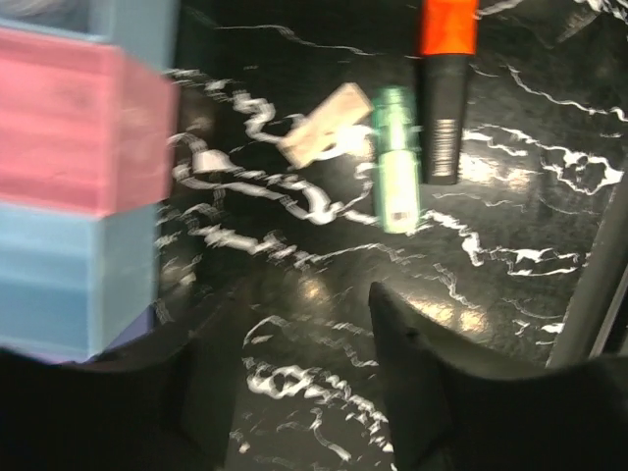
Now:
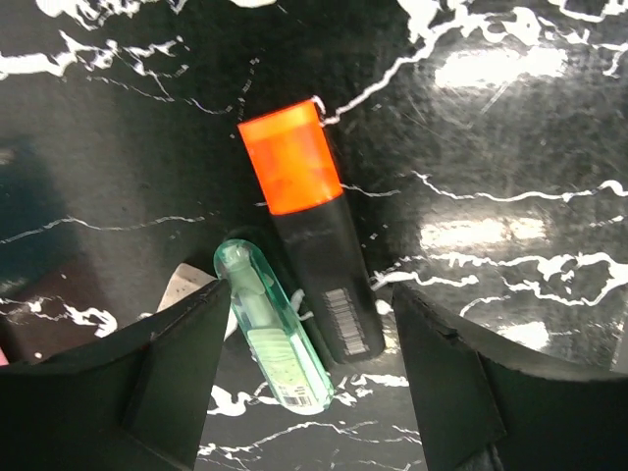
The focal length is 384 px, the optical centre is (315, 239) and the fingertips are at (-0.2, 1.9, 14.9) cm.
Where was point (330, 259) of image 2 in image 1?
[452, 94]
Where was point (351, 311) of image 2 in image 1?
[453, 139]
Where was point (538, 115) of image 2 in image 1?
[588, 53]
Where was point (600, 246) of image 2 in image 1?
[603, 152]
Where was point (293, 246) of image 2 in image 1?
[432, 78]
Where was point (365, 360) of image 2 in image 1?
[444, 185]
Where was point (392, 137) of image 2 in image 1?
[506, 40]
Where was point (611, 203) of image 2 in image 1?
[615, 124]
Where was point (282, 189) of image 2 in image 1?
[443, 38]
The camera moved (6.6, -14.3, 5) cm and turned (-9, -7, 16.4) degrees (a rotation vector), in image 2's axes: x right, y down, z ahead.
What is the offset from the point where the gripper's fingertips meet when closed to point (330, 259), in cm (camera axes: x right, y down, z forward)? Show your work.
Match in image 1: (452, 94)
Lens distortion: small
Corrected for the turn = (452, 94) rotated by (9, 7, -16.4) degrees = (458, -35)
Parallax in y = -35 - 259 = -294 px
Pixels from centre = -35 - 239 = -274 px
Depth = (focal length · move down - pixels from centre · move ahead) / parallax = (384 · (-14.3) - (-274) · 5) / (-294) = (-5491.2 - (-1370)) / (-294) = -4121.2 / (-294) = 14.0 cm
Right of the camera = (x - centre x) · depth / focal length = (330 - 315) · 14.0 / 384 = 0.5 cm
Down from the camera = (y - centre y) · depth / focal length = (259 - 239) · 14.0 / 384 = 0.7 cm
From the fingertips = (right, down, depth) - fingertips = (0.5, 0.7, 14.0) - (-0.2, 1.9, 14.9) = (0.7, -1.2, -0.9) cm
Between the fingers? maybe
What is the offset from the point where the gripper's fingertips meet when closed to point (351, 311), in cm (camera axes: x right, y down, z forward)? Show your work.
Match in image 1: (453, 139)
Lens distortion: small
Corrected for the turn = (453, 139) rotated by (9, 7, -16.4) degrees = (471, 18)
Parallax in y = 18 - 311 = -293 px
Pixels from centre = 18 - 239 = -221 px
Depth = (focal length · move down - pixels from centre · move ahead) / parallax = (384 · (-14.3) - (-221) · 5) / (-293) = (-5491.2 - (-1105)) / (-293) = -4386.2 / (-293) = 15.0 cm
Right of the camera = (x - centre x) · depth / focal length = (351 - 315) · 15.0 / 384 = 1.4 cm
Down from the camera = (y - centre y) · depth / focal length = (311 - 239) · 15.0 / 384 = 2.8 cm
From the fingertips = (right, down, depth) - fingertips = (1.4, 2.8, 15.0) - (-0.2, 1.9, 14.9) = (1.6, 0.9, 0.1) cm
Between the fingers? yes
